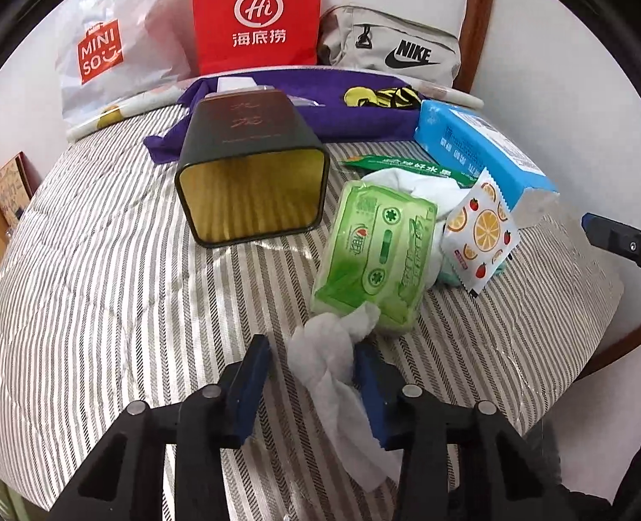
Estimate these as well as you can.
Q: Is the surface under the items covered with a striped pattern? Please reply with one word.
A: Yes
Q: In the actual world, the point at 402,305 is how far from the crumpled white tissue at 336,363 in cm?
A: About 4.0 centimeters
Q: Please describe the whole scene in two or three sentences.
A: A rounded surface with a striped covering holds a cluttered mix of items, including a dark tin lying on its side, a green packet, crumpled white tissue, a small fruit-patterned packet and a blue and white box. Behind them are a purple cloth, a white plastic bag, a red bag and a light pouch with a Nike logo. Two dark gripper jaws extend in from the bottom edge.
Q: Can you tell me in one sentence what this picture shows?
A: Two black gripper jaws reach toward a striped, cloth-covered surface holding a green packet, a dark tin, crumpled white tissues, bags and other small items.
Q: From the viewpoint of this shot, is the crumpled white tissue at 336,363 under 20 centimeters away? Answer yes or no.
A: Yes
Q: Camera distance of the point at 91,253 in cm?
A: About 14.3 centimeters
